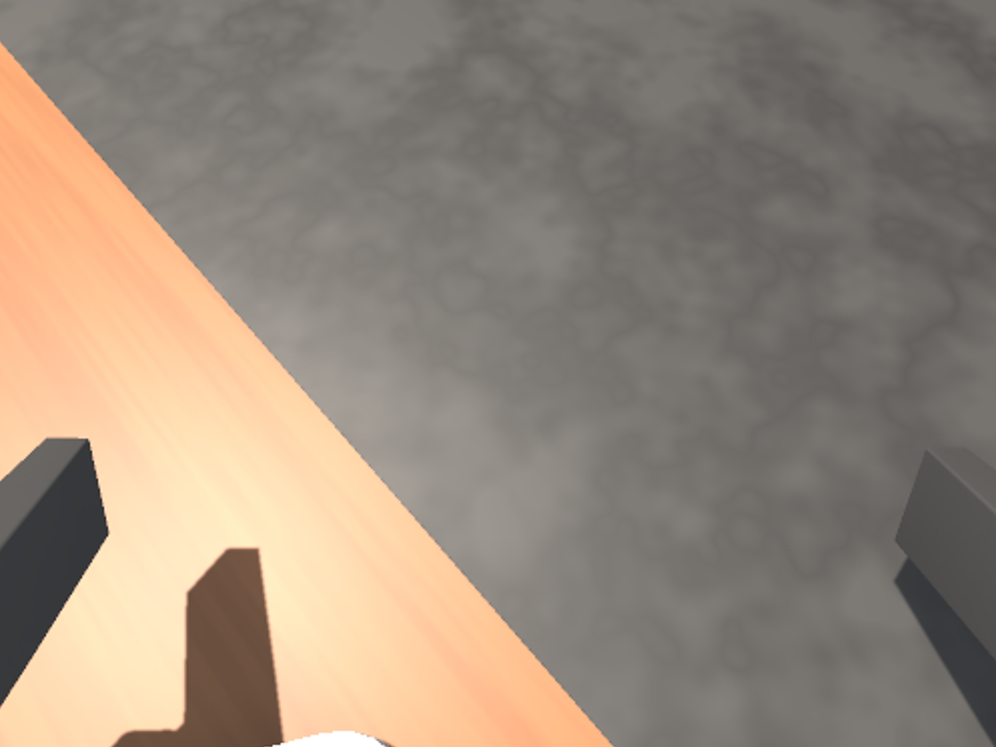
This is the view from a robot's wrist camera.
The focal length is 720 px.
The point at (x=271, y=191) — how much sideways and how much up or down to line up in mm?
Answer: 45 mm to the left and 21 mm up, roughly.
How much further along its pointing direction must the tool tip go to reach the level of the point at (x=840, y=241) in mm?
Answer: 58 mm along the approach axis.
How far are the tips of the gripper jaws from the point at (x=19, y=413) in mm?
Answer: I estimate 93 mm.
